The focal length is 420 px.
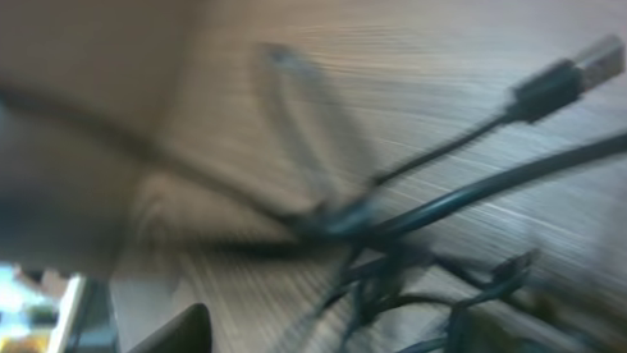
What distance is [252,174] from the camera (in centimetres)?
36.0

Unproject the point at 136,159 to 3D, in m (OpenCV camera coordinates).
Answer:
(-0.296, -0.029, 0.708)

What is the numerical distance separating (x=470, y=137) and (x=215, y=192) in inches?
11.56

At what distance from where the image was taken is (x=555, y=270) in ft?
0.455

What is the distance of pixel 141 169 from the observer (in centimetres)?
71.7

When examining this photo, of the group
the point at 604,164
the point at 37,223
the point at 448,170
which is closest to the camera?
the point at 604,164

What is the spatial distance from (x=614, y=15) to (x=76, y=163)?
71.5cm

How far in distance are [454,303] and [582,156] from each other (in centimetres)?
7.5

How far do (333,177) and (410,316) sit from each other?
0.103 m

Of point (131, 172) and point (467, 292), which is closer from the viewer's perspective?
point (467, 292)

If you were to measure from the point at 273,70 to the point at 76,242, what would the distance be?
1.728ft

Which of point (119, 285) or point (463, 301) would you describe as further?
point (119, 285)

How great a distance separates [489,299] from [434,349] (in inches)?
1.33

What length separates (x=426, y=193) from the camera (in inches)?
7.68

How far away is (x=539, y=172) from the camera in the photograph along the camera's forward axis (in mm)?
152

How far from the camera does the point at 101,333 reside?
6.478 ft

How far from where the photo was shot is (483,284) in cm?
16.0

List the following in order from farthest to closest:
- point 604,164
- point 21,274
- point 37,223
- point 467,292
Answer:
point 21,274 > point 37,223 > point 467,292 > point 604,164

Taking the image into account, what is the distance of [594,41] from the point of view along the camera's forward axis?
0.146m

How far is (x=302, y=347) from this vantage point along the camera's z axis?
24.5 centimetres

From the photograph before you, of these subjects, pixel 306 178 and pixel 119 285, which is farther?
pixel 119 285

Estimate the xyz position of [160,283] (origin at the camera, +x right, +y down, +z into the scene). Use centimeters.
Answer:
(-18.0, 12.6, 50.0)

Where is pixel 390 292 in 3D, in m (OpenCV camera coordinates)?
(0.038, 0.056, 0.199)
